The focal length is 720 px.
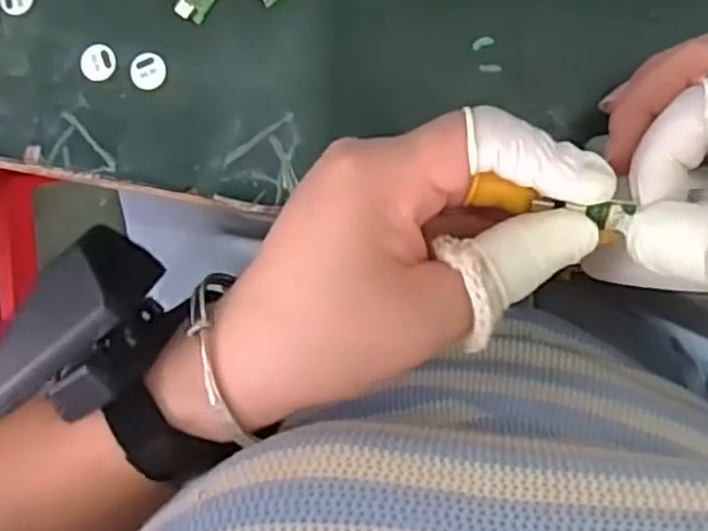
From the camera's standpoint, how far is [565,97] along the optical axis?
306mm

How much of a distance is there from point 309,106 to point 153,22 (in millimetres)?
85

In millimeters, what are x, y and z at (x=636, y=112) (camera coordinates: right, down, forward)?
(95, -52, 236)

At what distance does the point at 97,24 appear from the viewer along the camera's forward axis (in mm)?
329

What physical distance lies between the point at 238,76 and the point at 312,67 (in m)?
0.034

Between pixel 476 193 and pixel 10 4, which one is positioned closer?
pixel 476 193

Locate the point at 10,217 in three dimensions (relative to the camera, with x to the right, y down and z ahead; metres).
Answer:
(-0.482, -0.071, 1.015)

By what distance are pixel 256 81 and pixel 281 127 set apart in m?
0.024

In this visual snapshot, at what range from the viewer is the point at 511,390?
0.308 m

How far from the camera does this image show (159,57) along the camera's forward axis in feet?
1.067

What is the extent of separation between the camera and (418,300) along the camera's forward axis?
21.1 cm

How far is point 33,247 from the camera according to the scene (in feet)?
3.539

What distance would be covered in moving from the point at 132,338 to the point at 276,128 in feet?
0.396

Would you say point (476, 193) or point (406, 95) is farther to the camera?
point (406, 95)

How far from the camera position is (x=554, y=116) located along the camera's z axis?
30.7cm

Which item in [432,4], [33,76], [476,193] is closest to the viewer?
[476,193]

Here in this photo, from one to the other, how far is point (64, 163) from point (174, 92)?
0.063 metres

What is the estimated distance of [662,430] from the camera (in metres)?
0.302

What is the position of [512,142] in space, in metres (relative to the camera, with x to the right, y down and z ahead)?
(0.047, -0.036, 0.207)

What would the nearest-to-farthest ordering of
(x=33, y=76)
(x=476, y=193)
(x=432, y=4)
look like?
(x=476, y=193) < (x=432, y=4) < (x=33, y=76)

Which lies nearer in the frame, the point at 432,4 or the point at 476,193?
the point at 476,193

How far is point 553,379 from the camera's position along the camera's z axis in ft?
1.034

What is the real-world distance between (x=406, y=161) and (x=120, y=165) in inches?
6.95
